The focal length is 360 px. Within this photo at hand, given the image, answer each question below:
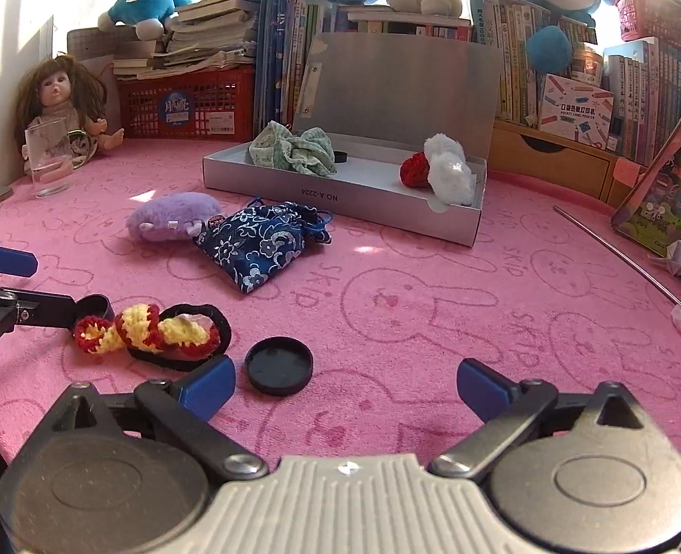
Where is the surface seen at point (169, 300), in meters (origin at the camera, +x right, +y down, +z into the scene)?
(-0.111, 0.015, 0.216)

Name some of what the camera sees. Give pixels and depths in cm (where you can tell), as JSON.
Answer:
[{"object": "doll", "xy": [62, 104], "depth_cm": 46.2}, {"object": "green scrunchie", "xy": [295, 150], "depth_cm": 42.3}, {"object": "open silver box", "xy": [344, 191], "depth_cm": 32.5}, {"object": "hair tie", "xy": [149, 332]}, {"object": "black cap", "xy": [281, 366], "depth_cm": 17.4}, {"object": "thin metal rod", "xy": [617, 252], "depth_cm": 31.9}]

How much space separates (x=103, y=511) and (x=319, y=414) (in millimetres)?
125

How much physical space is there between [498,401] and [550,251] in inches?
10.89

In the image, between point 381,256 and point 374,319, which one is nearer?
point 374,319

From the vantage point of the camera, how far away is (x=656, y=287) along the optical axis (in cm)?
26.9

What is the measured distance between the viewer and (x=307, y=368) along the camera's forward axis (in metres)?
0.175

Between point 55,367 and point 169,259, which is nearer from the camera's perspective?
point 55,367

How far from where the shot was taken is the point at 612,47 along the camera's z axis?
16.31 inches

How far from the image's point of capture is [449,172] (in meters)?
0.341

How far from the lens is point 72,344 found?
0.172 meters

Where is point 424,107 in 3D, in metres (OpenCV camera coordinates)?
(0.126, -0.254, 0.491)

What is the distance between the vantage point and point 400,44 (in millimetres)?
482

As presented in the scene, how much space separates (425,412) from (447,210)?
7.45 inches

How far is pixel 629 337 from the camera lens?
0.672ft

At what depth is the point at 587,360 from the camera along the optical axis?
7.39 inches

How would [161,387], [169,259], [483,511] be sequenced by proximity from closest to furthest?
1. [483,511]
2. [161,387]
3. [169,259]

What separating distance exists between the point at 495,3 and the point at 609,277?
18.97 inches
